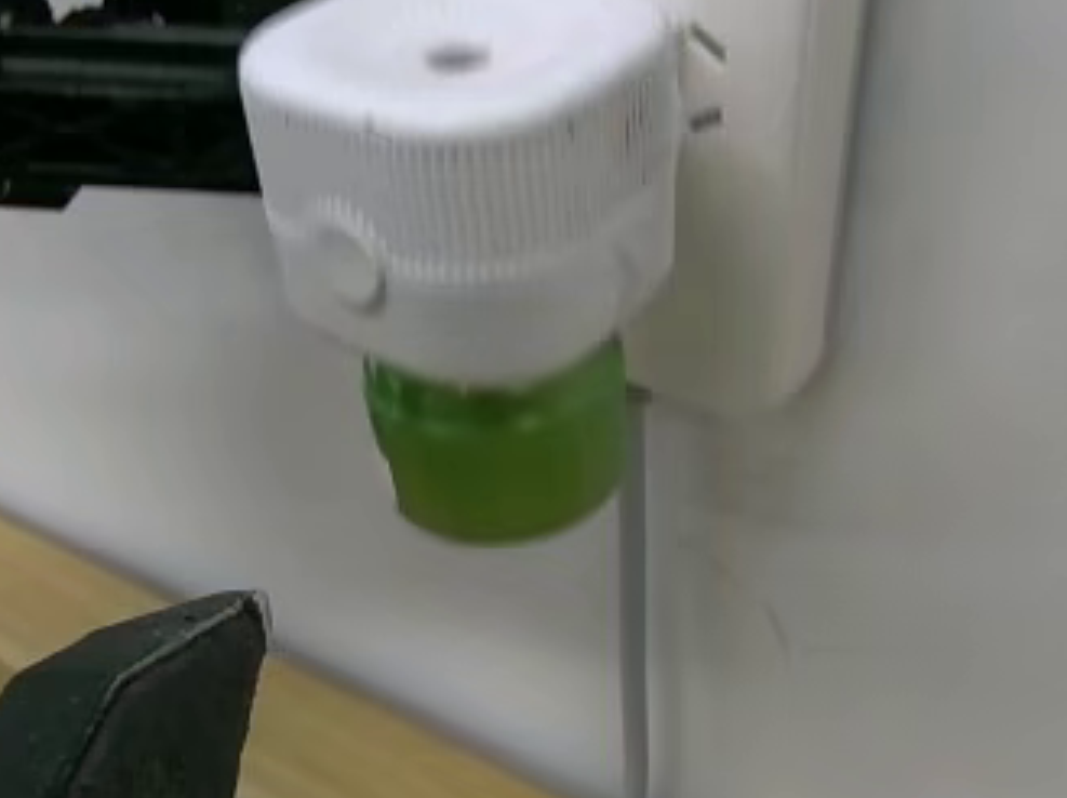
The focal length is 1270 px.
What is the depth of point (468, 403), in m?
0.191
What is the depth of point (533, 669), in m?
0.384
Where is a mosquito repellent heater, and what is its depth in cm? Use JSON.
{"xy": [475, 157], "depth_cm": 16.2}
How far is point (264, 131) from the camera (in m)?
0.174
